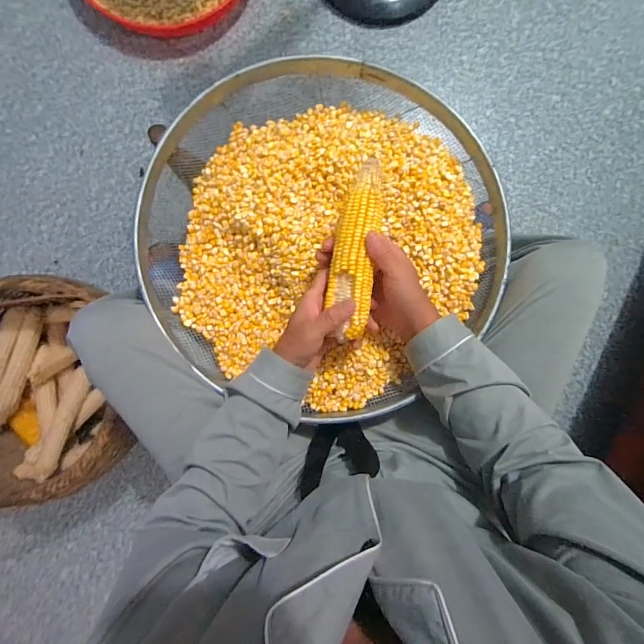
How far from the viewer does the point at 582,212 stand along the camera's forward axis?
0.918 metres

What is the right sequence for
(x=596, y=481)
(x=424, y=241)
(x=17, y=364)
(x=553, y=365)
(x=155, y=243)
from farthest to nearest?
(x=155, y=243) → (x=17, y=364) → (x=424, y=241) → (x=553, y=365) → (x=596, y=481)

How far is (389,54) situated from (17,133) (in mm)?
929

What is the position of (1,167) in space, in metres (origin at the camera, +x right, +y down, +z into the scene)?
(-0.778, -0.375, 0.895)

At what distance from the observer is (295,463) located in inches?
19.25

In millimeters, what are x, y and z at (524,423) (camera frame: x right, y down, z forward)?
(219, 110, 398)

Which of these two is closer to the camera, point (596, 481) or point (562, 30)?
point (596, 481)

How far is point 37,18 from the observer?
2.963 ft

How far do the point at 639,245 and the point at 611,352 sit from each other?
0.274 m

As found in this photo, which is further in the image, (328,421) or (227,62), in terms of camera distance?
(227,62)

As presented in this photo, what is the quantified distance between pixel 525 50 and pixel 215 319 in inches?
39.81

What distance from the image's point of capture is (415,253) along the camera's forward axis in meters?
0.514

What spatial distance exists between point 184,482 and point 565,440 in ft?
1.363

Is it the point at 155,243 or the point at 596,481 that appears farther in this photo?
the point at 155,243

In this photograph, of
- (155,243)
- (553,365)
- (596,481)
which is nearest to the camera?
(596,481)

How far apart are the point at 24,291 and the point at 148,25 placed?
738mm

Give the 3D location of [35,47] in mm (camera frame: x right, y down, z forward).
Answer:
(-704, -675, 906)

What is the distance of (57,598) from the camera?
864 millimetres

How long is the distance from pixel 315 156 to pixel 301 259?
155 mm

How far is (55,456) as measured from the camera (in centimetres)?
67.8

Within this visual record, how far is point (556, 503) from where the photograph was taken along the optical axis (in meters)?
0.323

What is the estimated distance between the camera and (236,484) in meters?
0.410

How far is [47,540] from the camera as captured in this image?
2.874 feet
